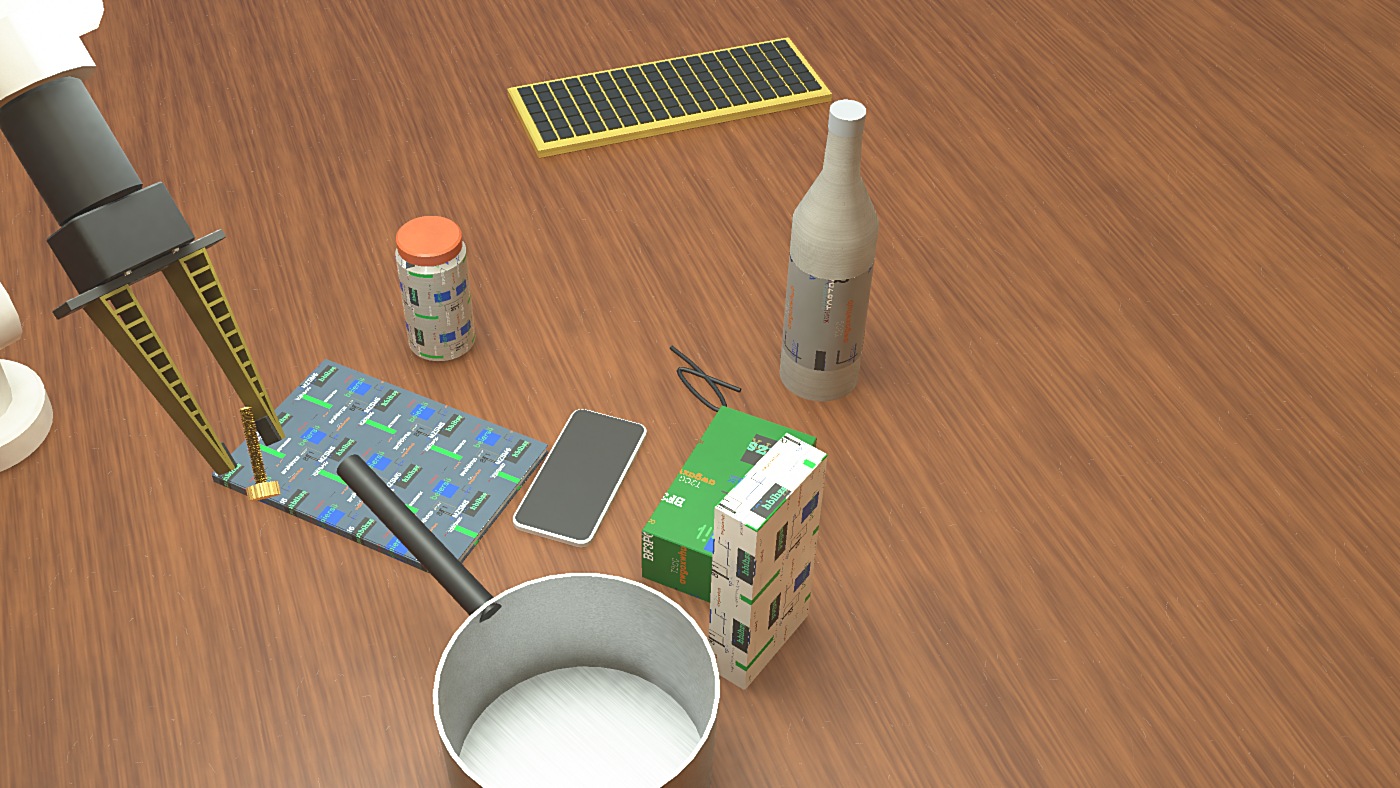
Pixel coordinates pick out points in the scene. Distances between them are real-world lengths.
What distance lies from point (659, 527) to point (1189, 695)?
1.454 feet

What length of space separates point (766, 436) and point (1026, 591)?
25.6 centimetres

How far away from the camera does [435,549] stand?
1.133 meters

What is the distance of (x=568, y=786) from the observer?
44.52 inches

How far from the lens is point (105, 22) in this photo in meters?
1.879

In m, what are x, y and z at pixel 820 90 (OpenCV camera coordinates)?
(0.142, -0.357, 1.785)

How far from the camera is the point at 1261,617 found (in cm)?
126.4

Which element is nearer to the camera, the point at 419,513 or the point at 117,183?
the point at 117,183

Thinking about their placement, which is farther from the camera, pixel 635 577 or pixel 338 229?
pixel 338 229

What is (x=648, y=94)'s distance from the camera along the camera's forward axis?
1765 millimetres

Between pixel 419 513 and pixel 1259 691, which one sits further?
pixel 419 513

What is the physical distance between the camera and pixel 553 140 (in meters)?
1.698

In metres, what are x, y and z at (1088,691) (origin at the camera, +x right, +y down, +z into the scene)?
(0.309, 0.237, 1.207)

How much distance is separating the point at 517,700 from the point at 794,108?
866 mm

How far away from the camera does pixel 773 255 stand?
1.587m

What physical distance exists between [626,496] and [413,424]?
211 mm

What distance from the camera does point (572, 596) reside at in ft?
3.766
